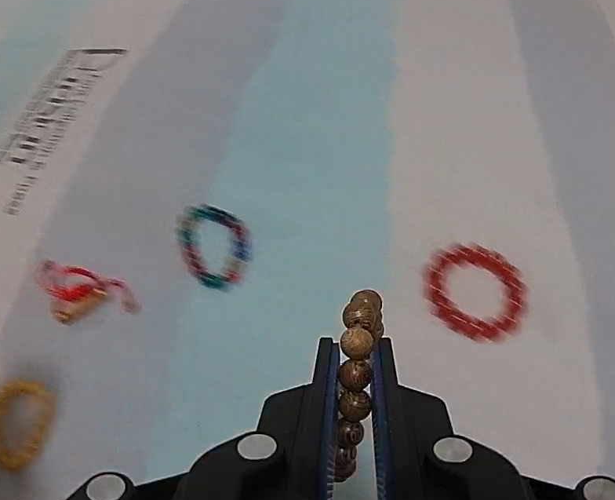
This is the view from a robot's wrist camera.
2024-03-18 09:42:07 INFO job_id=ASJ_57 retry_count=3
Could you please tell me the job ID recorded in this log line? The job ID is ASJ_57.
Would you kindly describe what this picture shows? A black robotic gripper holds a brown beaded bracelet above a striped cloth on which several other colourful bracelets are lying.
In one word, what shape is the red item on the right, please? Ring
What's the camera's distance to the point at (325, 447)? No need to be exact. Approximately 8 centimeters.
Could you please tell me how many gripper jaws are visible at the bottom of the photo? There are two gripper jaws visible.
